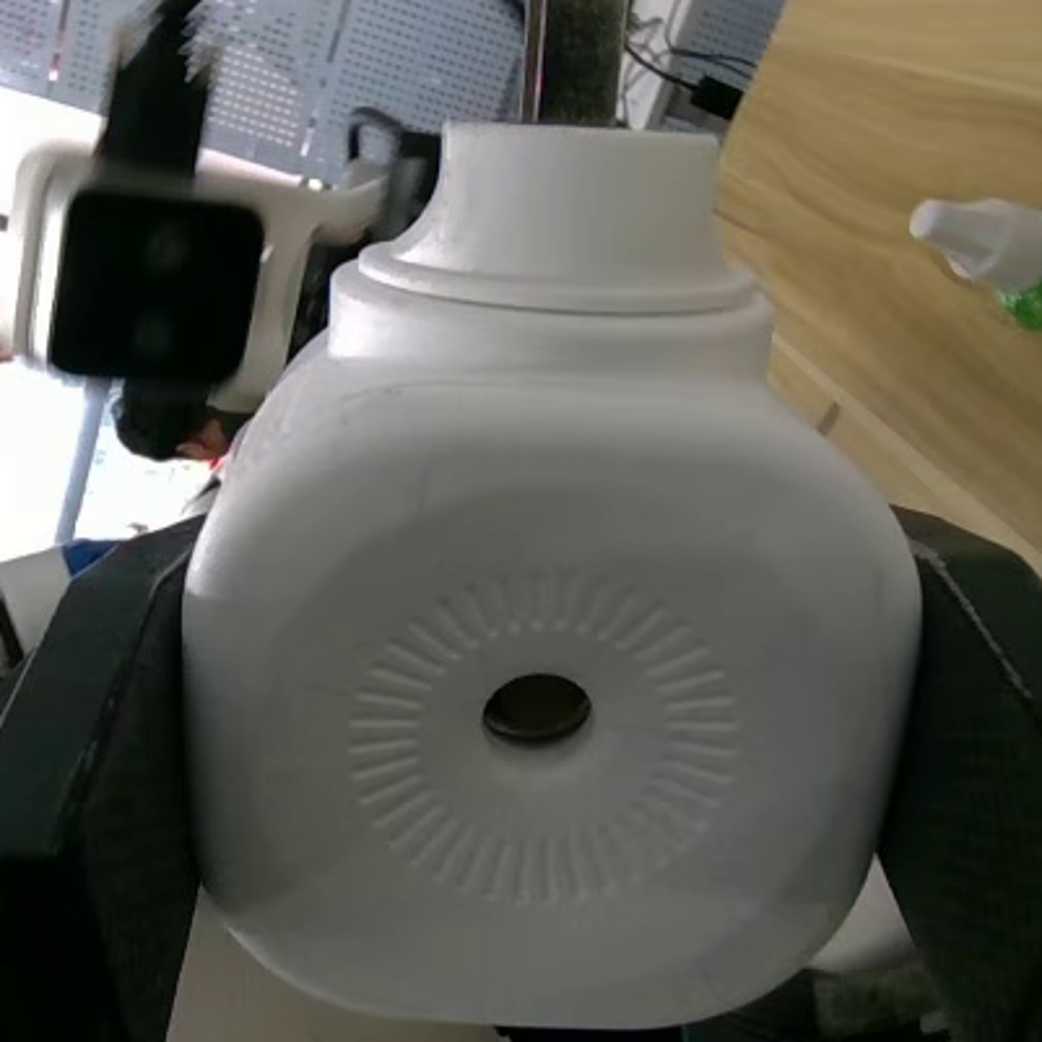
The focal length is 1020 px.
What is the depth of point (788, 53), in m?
0.614
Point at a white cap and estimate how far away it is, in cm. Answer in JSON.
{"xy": [999, 245], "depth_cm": 32.7}
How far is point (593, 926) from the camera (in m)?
0.083
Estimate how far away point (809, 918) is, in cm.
8.2
